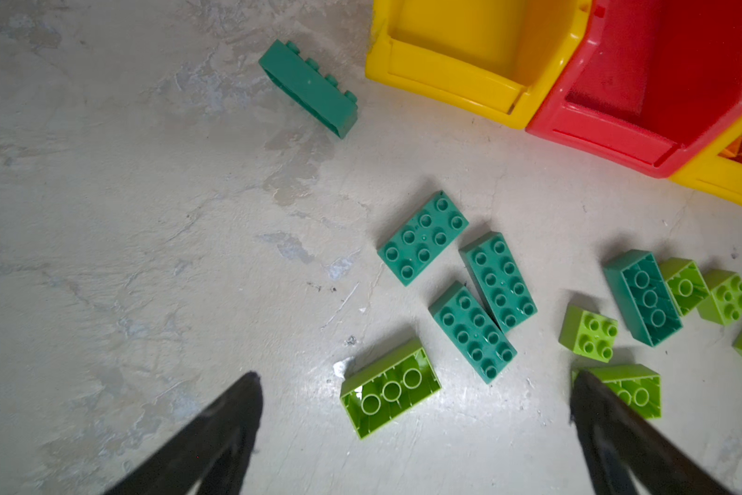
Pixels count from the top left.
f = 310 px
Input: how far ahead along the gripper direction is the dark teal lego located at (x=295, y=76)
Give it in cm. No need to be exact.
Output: 16
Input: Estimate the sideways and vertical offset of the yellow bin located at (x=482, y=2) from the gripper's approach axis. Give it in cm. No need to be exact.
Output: right by 6, then up by 11
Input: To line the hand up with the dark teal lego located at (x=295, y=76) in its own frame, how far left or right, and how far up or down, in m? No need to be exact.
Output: left by 0.08, then up by 0.07
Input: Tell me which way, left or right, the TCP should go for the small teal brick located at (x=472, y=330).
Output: right
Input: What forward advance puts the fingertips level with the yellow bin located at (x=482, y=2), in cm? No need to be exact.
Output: 23
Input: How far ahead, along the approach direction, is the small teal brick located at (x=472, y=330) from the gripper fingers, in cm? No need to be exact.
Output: 10
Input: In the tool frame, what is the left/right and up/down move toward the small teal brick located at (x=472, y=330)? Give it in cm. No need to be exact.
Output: right by 4, then down by 9
